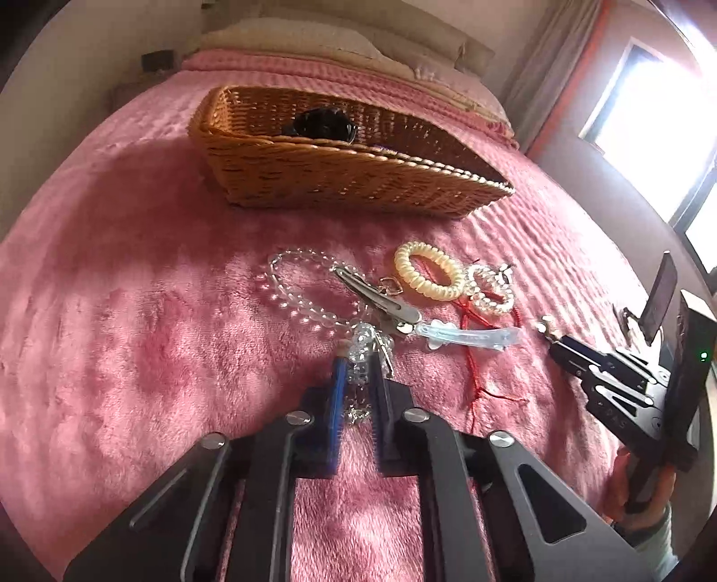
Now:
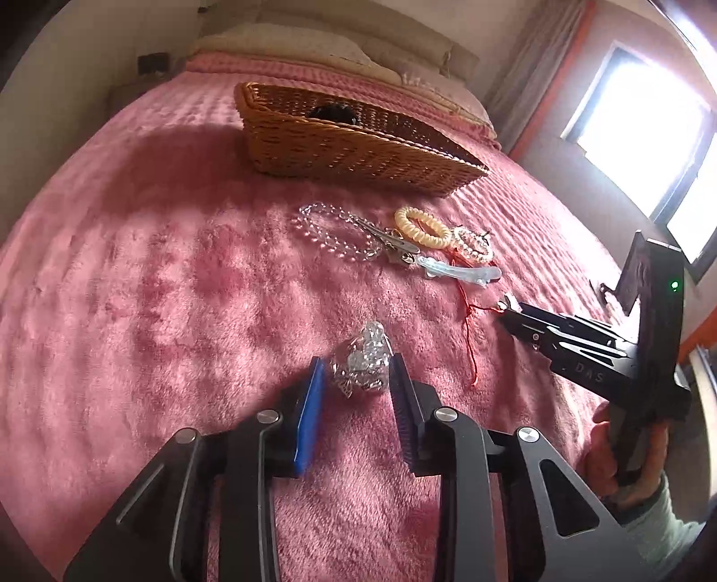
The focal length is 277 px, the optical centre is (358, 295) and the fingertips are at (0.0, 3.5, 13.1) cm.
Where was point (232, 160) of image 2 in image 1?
[201, 187]
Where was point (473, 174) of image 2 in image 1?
[494, 195]
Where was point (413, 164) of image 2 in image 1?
[420, 186]
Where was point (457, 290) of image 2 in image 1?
[466, 363]
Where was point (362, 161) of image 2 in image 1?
[355, 183]
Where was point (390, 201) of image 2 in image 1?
[391, 231]
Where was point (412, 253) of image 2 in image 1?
[411, 323]
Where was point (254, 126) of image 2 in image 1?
[207, 153]
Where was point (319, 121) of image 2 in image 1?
[289, 141]
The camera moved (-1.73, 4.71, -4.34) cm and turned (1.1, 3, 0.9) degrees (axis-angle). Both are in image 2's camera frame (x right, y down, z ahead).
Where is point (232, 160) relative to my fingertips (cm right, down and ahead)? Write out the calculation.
In image 1: (201, 187)
Lens distortion: too large to triangulate
Depth ≈ 21.7 cm
Right of the camera ≈ -11.8 cm
Down from the camera ≈ -12.8 cm
From the fingertips = (right, down, depth) − fingertips = (-11.8, -12.8, 21.7) − (0.0, 3.5, 13.1) = (-11.8, -16.3, 8.6) cm
Between the fingers? no
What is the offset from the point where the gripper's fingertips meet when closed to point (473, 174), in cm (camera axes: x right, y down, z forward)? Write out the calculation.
In image 1: (494, 195)
Lens distortion: too large to triangulate
Depth ≈ 27.3 cm
Right of the camera ≈ 13.1 cm
Down from the camera ≈ -13.8 cm
From the fingertips = (right, down, depth) − fingertips = (13.1, -13.8, 27.3) − (0.0, 3.5, 13.1) = (13.1, -17.3, 14.2) cm
Between the fingers? no
